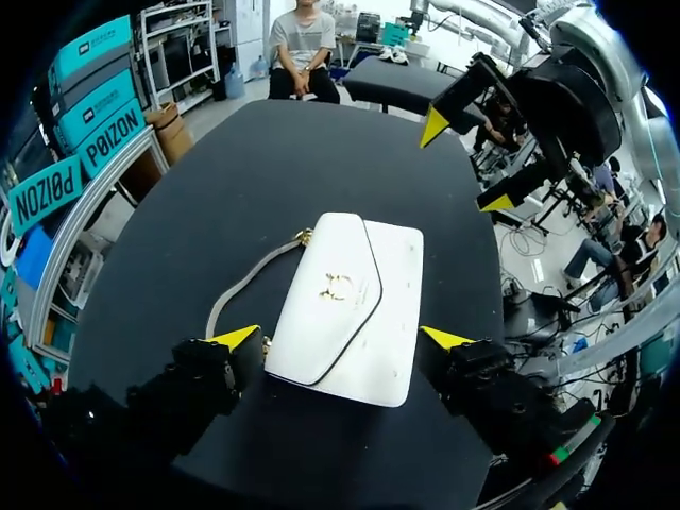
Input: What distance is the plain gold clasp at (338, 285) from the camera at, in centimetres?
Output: The z-distance from the camera to the plain gold clasp at (338, 285) is 21.8 cm.
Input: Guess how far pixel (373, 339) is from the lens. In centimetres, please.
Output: Measured from the camera, pixel (373, 339) is 18.9 cm away.
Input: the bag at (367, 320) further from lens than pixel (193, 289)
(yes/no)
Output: no
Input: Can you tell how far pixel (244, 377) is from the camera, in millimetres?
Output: In camera coordinates, pixel (244, 377) has a depth of 81 mm.
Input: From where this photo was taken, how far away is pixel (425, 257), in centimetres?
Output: The camera sees pixel (425, 257) at a depth of 31.0 cm.
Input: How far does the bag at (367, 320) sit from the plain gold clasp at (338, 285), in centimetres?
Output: The plain gold clasp at (338, 285) and the bag at (367, 320) are 4.5 cm apart.
